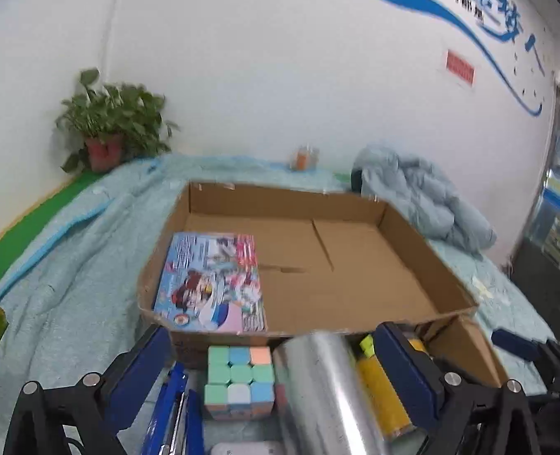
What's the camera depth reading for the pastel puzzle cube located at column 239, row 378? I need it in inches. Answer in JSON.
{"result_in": 7.8}
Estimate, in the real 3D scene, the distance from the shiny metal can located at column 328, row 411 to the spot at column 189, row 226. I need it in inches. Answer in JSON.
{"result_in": 17.3}
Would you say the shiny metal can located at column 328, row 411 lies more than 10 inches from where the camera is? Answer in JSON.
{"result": false}
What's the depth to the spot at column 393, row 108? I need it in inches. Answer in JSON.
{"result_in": 43.2}
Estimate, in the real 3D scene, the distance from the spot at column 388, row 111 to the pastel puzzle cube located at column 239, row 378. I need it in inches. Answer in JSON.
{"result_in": 51.0}
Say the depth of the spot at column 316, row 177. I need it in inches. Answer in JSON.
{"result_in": 40.6}
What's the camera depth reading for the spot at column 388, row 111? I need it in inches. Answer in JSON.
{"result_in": 43.4}
